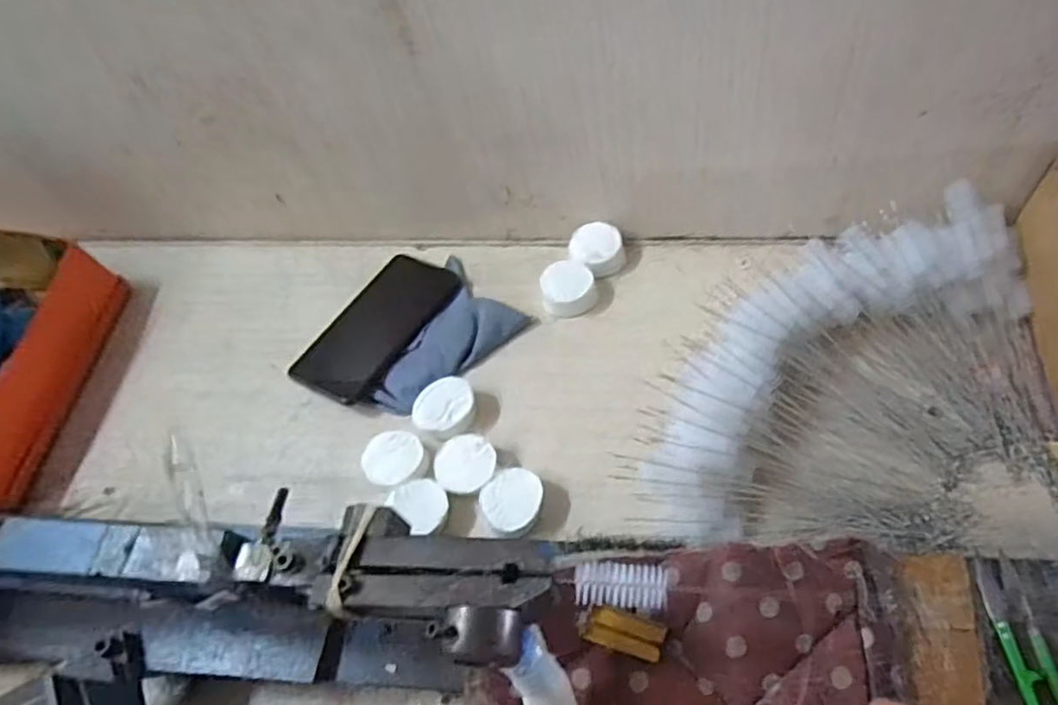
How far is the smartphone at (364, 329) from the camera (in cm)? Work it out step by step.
Opposite edges: (429, 262), (320, 393)
True span across the line of sight ~ 15.3 cm
Span in the image = sqrt((429 - 320)**2 + (393 - 262)**2) = 170 px
Focal length ~ 620 px
Distance from the camera = focal length * true span / span in the image = 620 * 15.3 / 170 = 55.8 cm
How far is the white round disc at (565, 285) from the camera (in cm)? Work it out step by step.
Opposite edges: (539, 288), (598, 288)
True span across the line of sight ~ 5.3 cm
Span in the image = 598 - 539 = 59 px
Distance from the camera = focal length * true span / span in the image = 620 * 5.3 / 59 = 55.7 cm
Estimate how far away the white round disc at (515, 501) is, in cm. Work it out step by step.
Opposite edges: (511, 467), (511, 536)
True span across the line of sight ~ 5.2 cm
Span in the image = 536 - 467 = 69 px
Distance from the camera = focal length * true span / span in the image = 620 * 5.2 / 69 = 46.7 cm
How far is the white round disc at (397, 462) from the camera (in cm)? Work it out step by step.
Opposite edges: (360, 459), (426, 459)
True span across the line of sight ~ 5.2 cm
Span in the image = 426 - 360 = 66 px
Distance from the camera = focal length * true span / span in the image = 620 * 5.2 / 66 = 48.8 cm
